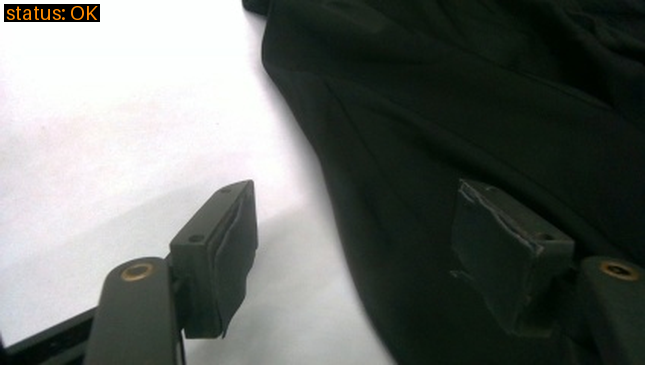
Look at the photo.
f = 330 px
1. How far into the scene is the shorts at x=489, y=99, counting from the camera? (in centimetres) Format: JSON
{"result_cm": 16.9}
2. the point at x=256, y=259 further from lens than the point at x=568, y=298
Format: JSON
{"result": true}
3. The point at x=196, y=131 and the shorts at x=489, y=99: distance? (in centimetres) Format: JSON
{"result_cm": 14.3}
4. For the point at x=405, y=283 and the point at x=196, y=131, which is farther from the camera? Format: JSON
{"result": "point at x=196, y=131"}
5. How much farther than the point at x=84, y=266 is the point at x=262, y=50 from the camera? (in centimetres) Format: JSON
{"result_cm": 5.1}
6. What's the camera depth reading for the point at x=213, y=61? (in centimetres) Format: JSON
{"result_cm": 15.2}
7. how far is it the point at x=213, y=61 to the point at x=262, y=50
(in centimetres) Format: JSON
{"result_cm": 2.3}
